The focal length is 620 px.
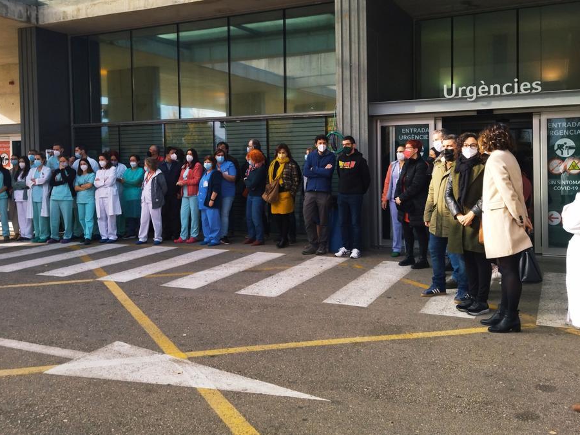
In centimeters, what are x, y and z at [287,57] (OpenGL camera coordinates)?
(-5, 357, -1371)

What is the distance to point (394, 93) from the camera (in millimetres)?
13343

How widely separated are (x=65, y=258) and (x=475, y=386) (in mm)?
8313

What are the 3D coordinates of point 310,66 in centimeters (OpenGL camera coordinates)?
(45, 331, -1347)

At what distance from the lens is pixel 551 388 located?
4586mm

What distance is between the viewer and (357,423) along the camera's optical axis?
399cm

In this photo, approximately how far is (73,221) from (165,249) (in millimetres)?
3199

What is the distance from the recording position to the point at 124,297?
7.60m

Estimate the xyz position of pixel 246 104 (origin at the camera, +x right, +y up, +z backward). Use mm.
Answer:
(-1005, 2600, -14171)

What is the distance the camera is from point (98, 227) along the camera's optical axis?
13792 millimetres

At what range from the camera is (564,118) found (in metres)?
10.7

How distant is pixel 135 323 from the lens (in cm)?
636

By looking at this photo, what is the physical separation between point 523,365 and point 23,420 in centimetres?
382

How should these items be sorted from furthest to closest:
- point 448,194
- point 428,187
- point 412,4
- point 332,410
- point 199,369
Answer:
point 412,4 > point 428,187 > point 448,194 > point 199,369 > point 332,410

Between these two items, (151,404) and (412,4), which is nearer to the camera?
(151,404)

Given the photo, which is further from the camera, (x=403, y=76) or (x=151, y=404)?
(x=403, y=76)

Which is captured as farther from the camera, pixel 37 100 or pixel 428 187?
pixel 37 100

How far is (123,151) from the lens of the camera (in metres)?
15.8

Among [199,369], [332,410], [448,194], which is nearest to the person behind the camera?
[332,410]

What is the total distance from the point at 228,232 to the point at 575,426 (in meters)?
9.66

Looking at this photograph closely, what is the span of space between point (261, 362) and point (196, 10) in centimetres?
1071

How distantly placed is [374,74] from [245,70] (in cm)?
343

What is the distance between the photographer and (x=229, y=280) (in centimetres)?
866
